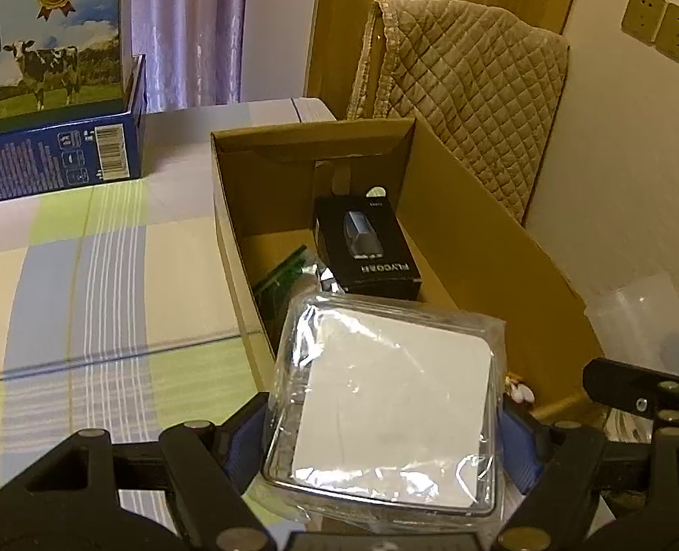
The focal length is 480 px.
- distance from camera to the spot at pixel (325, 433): 127 millimetres
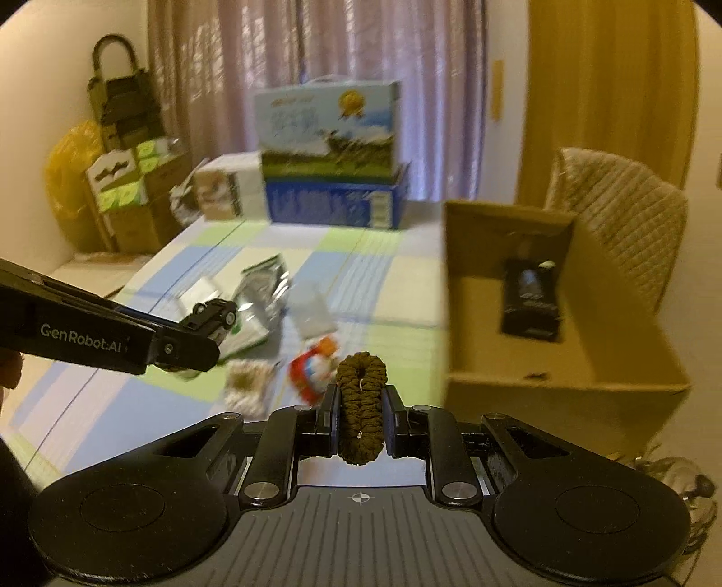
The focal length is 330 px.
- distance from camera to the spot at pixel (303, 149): 589 millimetres
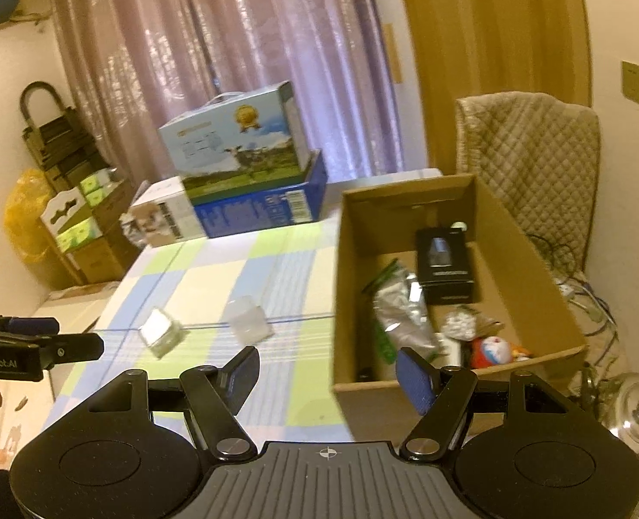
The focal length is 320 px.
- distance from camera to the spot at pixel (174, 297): 597 millimetres
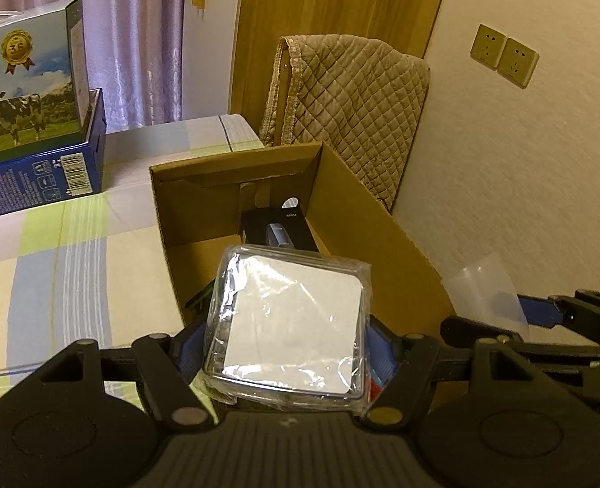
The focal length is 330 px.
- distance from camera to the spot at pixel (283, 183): 416 millimetres
